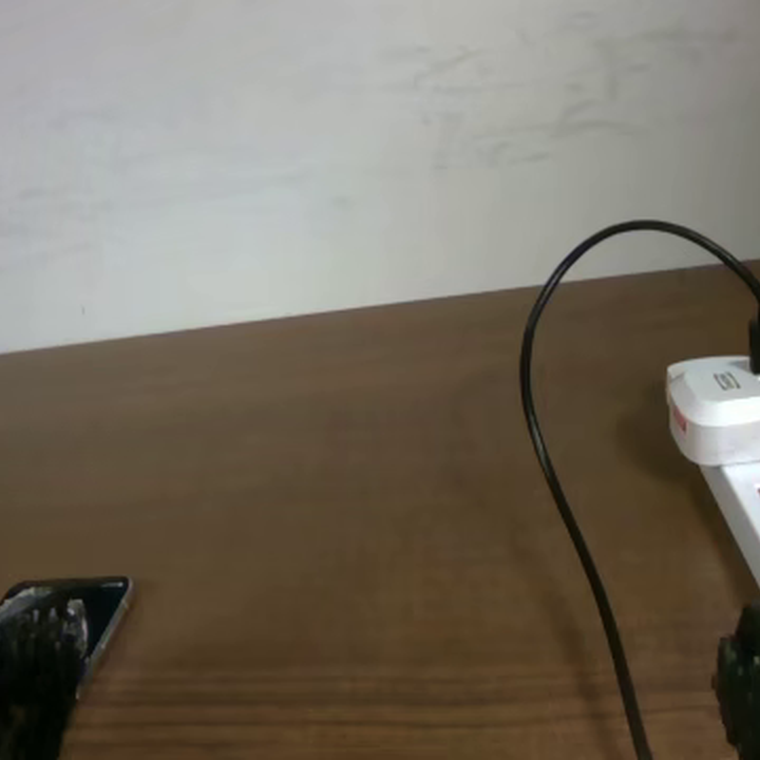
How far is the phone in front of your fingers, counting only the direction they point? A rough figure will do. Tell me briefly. 200 millimeters ahead.
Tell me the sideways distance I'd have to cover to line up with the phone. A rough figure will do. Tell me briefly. Maybe 158 millimeters to the left.
